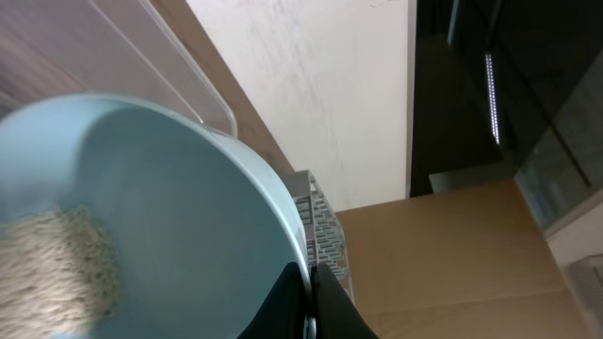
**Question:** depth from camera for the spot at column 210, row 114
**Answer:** Maybe 12.4 in.

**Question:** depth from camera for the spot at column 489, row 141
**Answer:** Maybe 63.6 in.

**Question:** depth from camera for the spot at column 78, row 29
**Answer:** Maybe 8.8 in.

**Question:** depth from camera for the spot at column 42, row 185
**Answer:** Maybe 4.6 in.

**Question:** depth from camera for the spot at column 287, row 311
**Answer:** Maybe 2.5 in.

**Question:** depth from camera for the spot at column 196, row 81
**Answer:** Maybe 11.0 in.

